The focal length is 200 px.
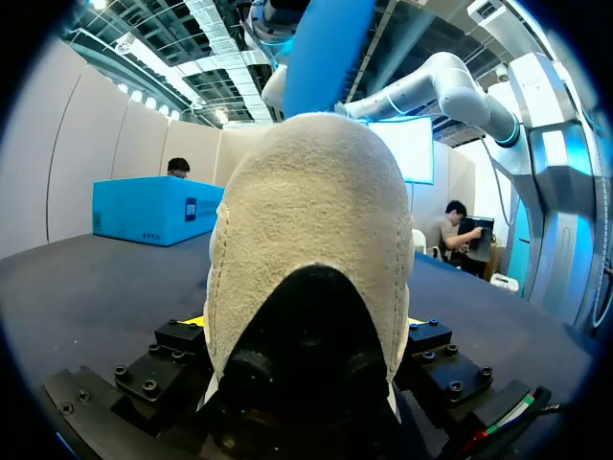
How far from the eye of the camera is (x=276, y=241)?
6.9 centimetres

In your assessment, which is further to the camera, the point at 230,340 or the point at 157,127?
the point at 157,127

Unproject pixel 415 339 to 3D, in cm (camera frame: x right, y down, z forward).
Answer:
(5.0, 4.8, 7.4)

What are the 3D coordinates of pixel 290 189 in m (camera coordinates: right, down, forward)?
(-0.005, -0.016, 0.071)

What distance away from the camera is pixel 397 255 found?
71 mm

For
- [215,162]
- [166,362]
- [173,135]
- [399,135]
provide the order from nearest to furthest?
1. [166,362]
2. [399,135]
3. [173,135]
4. [215,162]

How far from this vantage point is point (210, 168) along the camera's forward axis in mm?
2453

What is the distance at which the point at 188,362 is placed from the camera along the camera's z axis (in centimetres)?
6.1

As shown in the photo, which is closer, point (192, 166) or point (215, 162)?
point (192, 166)

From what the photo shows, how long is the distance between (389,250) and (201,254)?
1.112 feet

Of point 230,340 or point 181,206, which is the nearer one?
point 230,340

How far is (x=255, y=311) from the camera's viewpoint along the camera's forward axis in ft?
0.215

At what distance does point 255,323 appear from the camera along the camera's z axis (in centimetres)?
6.4

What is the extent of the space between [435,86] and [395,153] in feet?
4.717

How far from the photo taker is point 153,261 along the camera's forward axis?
0.827ft

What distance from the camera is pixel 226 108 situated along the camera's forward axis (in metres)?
5.454

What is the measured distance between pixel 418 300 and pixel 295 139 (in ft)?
0.772

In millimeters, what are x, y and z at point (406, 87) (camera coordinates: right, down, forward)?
(270, -389, 381)

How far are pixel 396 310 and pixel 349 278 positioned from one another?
26mm

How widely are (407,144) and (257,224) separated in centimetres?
189.6

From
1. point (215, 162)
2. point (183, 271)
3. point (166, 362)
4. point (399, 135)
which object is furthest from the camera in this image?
point (215, 162)

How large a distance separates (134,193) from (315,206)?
0.443m

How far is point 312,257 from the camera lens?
0.220ft
